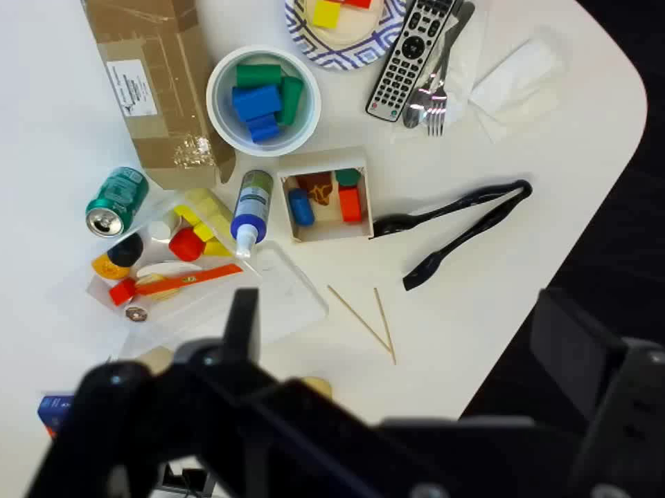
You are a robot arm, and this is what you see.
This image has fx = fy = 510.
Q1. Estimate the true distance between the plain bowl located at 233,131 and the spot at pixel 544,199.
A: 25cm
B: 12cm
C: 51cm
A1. C: 51cm

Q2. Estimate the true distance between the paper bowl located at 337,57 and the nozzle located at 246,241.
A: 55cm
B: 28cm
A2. B: 28cm

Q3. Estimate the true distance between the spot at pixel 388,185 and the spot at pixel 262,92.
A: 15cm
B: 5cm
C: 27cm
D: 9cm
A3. C: 27cm

